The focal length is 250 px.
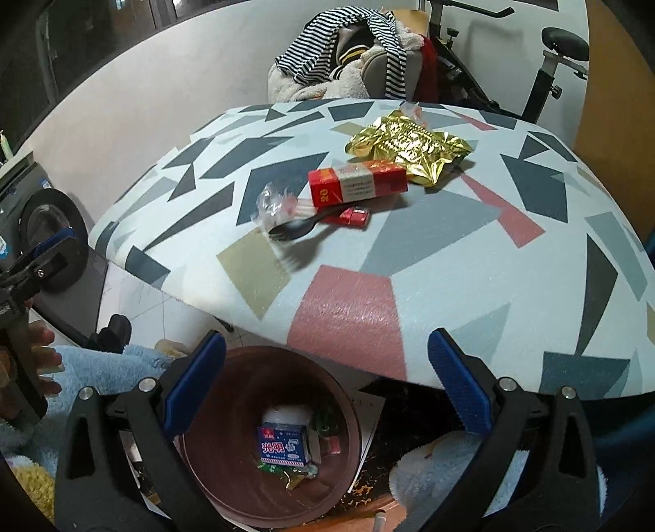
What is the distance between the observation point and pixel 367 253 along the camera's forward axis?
0.20m

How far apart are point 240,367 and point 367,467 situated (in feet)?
1.27

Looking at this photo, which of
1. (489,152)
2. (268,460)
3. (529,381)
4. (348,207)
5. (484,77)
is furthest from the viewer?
(484,77)

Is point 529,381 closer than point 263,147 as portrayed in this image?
Yes

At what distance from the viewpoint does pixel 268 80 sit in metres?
0.89

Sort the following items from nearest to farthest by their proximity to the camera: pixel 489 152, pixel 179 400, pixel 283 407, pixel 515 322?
pixel 179 400 → pixel 515 322 → pixel 489 152 → pixel 283 407

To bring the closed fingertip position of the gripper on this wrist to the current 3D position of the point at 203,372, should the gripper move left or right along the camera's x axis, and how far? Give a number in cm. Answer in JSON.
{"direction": "left", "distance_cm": 5.1}

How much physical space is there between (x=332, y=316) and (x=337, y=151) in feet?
0.82

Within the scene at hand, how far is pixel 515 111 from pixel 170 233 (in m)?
1.41

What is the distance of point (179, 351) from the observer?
0.57m

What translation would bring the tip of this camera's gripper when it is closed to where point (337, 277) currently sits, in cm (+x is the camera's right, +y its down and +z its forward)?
(0.7, -2.5, 6.1)

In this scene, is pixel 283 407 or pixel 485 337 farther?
pixel 283 407

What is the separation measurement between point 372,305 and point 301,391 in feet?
1.23

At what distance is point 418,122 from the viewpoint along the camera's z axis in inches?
12.47

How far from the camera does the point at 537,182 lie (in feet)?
0.76

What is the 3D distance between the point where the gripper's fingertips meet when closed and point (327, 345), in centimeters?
3.9

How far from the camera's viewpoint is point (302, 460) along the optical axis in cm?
34.1

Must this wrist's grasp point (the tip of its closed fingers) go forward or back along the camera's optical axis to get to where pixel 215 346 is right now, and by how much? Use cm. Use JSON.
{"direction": "back", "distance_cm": 3.2}

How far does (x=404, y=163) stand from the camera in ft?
0.85

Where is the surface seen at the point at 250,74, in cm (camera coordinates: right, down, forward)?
(-36.7, -89.0, 90.9)

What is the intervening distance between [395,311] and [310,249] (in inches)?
3.55

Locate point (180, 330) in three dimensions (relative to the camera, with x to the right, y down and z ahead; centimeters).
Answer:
(-52.0, 24.1, 76.0)

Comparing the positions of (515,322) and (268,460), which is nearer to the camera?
(515,322)

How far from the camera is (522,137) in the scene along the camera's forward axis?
0.33 metres

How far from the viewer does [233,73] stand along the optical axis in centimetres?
86.8

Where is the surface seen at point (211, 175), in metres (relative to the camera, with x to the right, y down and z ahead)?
(-0.186, -0.139, 0.356)

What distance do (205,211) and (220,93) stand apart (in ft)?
3.38
